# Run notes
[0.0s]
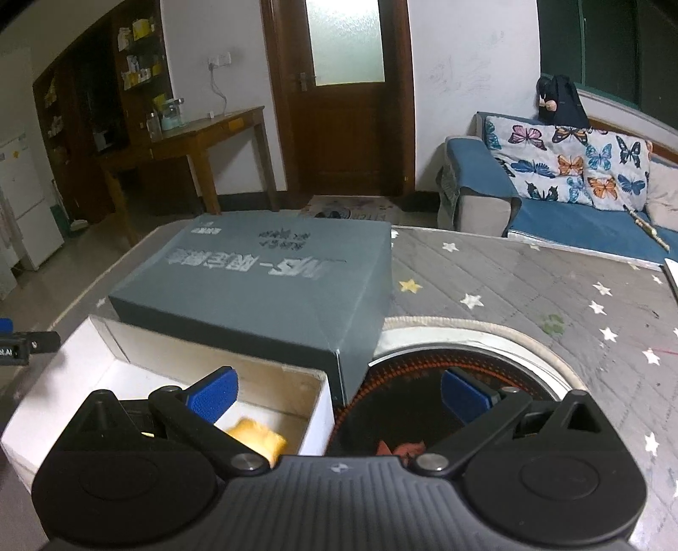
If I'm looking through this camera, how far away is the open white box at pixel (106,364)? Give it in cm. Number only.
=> 28.0
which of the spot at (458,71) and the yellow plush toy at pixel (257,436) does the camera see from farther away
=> spot at (458,71)
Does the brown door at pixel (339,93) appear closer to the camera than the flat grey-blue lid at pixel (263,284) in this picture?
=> Nope.
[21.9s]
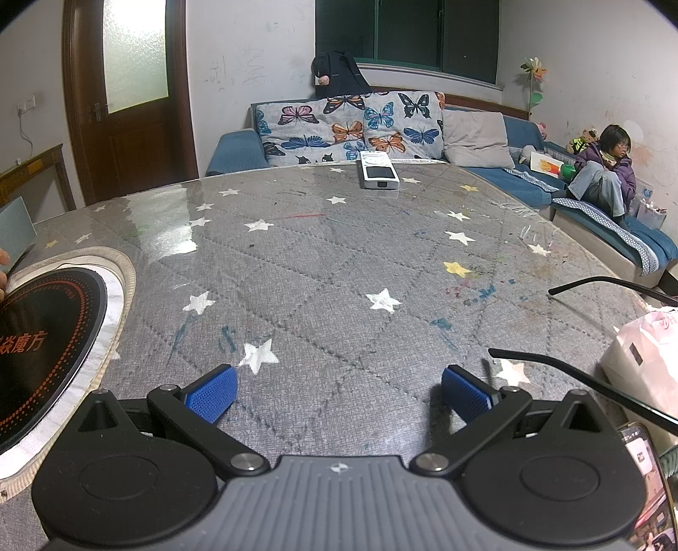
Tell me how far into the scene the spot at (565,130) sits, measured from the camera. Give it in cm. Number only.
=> 191.6
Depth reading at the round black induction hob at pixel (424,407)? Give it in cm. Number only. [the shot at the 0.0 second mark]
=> 23.8
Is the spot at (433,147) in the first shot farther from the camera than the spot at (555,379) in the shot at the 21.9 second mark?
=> Yep.
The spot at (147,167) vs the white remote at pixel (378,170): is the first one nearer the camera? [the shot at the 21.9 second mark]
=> Nope.
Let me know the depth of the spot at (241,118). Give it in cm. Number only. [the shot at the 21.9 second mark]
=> 164.4
